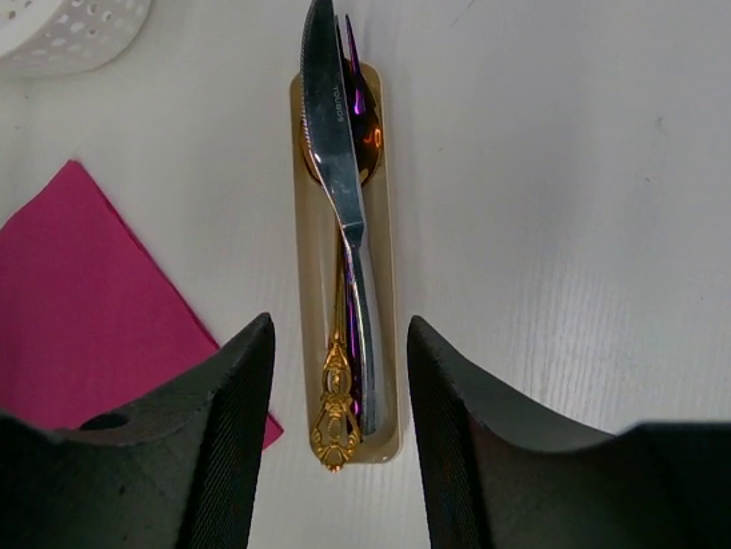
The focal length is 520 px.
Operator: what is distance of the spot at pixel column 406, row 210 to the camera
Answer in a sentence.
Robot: I'd say 0.27 m.
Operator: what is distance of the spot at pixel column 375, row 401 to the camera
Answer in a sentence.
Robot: I'd say 0.26 m.
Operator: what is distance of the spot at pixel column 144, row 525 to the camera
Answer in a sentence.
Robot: I'd say 0.06 m.
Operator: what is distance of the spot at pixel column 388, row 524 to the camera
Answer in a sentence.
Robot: I'd say 0.28 m.
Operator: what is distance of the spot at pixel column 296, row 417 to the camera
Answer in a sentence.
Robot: I'd say 0.28 m.
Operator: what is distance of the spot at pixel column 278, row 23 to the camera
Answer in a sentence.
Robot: I'd say 0.28 m.
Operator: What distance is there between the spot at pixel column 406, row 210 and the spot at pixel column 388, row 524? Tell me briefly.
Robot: Around 0.17 m.
